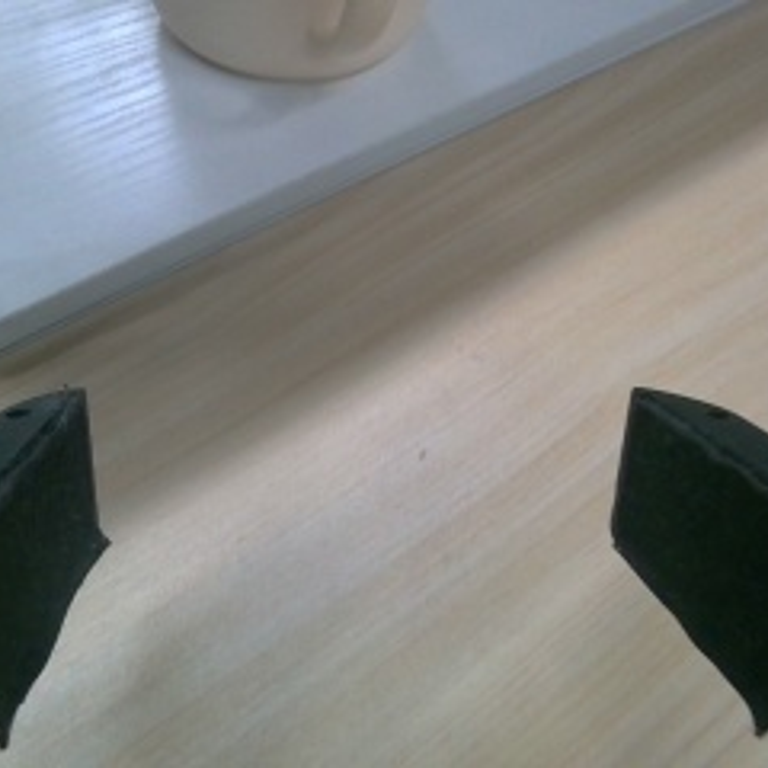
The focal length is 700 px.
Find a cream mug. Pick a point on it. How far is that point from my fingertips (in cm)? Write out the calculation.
Where the fingertips would meet: at (344, 430), depth ≈ 11.4 cm
Cream mug: at (273, 40), depth ≈ 18.3 cm
Forward = object depth − fingertip depth = 18.3 − 11.4 = 6.9 cm
Right of the fingertips ≈ -1.3 cm
Down from the fingertips ≈ -9.9 cm
Total distance = √(forward² + right² + down²) = √(6.9² + (-1.3)² + (-9.9)²) = 12.1 cm
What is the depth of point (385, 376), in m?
0.170
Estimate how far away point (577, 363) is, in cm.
17.5
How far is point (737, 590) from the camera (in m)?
0.074
